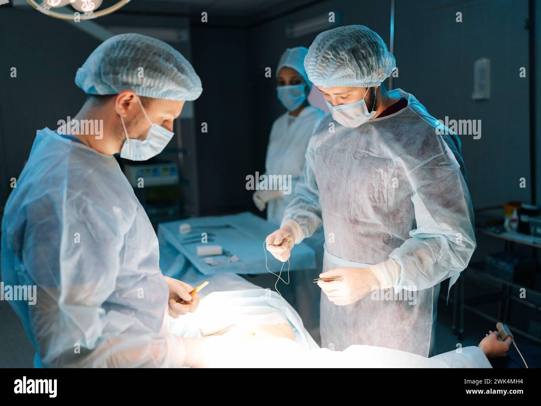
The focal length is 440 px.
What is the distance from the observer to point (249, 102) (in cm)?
609

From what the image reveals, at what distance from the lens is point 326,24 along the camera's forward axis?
370cm

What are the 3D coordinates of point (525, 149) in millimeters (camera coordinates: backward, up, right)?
(-2592, 316, 1498)

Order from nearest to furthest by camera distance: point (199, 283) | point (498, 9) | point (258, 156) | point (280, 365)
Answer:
point (280, 365), point (199, 283), point (498, 9), point (258, 156)

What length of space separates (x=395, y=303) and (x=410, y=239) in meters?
0.30

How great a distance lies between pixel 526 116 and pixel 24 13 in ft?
9.11

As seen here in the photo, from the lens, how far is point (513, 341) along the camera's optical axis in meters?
1.60

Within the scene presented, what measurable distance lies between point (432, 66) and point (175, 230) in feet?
6.16

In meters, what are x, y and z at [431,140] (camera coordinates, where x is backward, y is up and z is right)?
(-1.44, 0.20, 0.53)

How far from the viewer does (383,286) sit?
4.78ft

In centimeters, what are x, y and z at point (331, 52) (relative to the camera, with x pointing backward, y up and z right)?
(-146, 50, 20)

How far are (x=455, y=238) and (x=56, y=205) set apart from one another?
1161 millimetres

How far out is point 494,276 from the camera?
2.69 metres

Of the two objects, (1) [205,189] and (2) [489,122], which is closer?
(2) [489,122]

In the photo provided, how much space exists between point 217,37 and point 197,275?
420 centimetres

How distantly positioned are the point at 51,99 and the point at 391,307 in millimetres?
1890

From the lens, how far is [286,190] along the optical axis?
2.90 m

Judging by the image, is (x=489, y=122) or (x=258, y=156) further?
(x=258, y=156)

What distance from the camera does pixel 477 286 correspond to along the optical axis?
3102 mm

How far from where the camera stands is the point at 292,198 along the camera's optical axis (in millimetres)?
2907

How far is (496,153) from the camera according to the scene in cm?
279

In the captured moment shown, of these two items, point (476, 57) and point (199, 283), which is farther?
point (476, 57)

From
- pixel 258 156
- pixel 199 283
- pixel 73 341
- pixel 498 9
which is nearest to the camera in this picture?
pixel 73 341
